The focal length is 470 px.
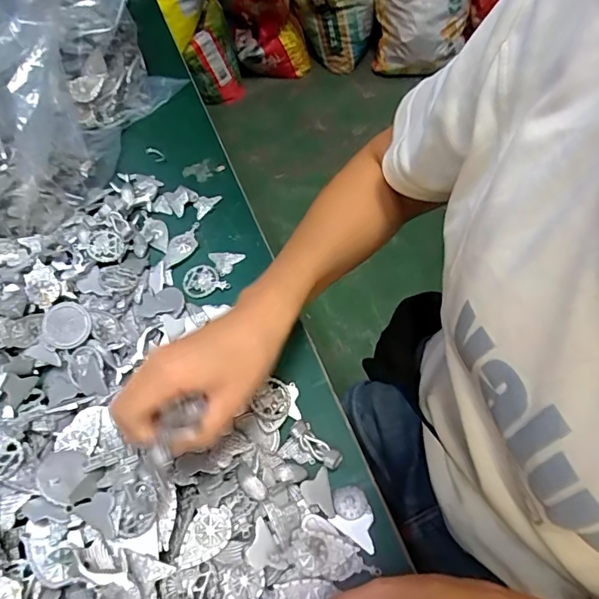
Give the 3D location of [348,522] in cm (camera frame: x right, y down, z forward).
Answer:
(3.5, 15.8, 33.0)

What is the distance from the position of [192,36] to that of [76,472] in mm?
1652

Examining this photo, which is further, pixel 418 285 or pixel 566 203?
pixel 418 285

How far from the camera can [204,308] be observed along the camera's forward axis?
427 millimetres

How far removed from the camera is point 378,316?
1235mm

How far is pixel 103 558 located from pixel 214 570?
0.231 feet

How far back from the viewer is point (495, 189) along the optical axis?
0.263 meters

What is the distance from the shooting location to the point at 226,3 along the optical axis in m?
1.604

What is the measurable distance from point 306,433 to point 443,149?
0.746ft

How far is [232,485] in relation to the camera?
32.1 cm

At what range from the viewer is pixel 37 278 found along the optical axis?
41.9cm

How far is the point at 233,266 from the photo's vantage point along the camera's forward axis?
17.91 inches

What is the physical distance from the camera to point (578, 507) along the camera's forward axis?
22.1 cm

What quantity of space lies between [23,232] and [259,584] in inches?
15.58

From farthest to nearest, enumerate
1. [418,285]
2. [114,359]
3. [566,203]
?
[418,285] > [114,359] > [566,203]

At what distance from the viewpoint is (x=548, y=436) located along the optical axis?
0.757 ft

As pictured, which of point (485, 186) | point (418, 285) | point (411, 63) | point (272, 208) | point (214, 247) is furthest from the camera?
point (411, 63)

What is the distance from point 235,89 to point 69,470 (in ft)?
5.687

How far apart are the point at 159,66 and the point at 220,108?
1027mm

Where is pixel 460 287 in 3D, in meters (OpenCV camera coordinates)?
(0.099, -0.007, 0.287)

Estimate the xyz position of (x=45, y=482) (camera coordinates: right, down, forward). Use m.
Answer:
(-0.171, 0.123, 0.313)

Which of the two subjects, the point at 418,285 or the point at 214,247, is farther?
the point at 418,285

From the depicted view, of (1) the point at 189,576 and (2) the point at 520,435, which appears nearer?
(2) the point at 520,435
